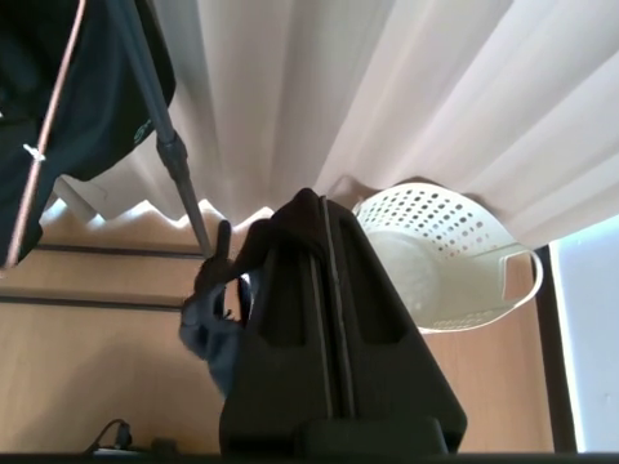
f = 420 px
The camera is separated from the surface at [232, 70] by 0.681 metres.
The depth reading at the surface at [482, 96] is 0.734 metres.
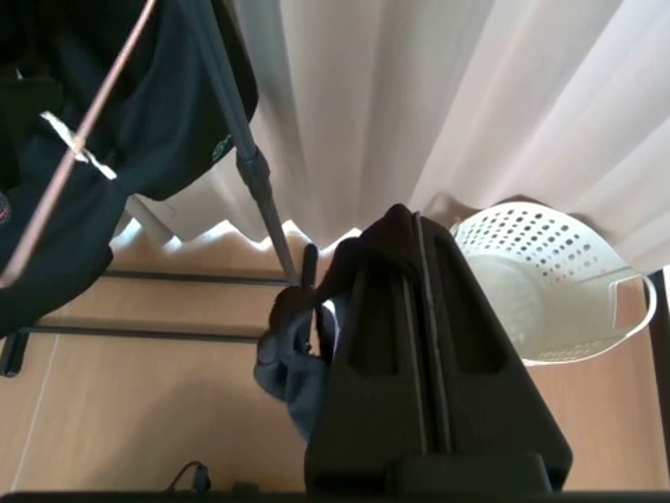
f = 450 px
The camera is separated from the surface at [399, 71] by 0.695 metres.
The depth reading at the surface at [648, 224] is 0.984 metres.
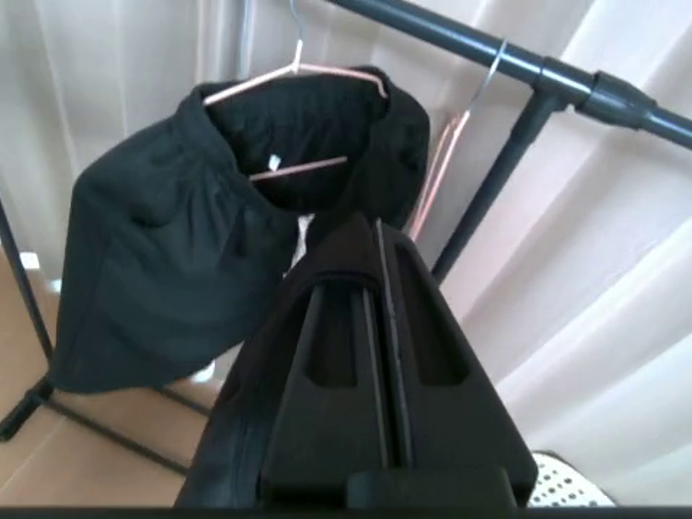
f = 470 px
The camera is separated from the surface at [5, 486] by 1.096 metres.
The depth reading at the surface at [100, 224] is 0.467 metres.
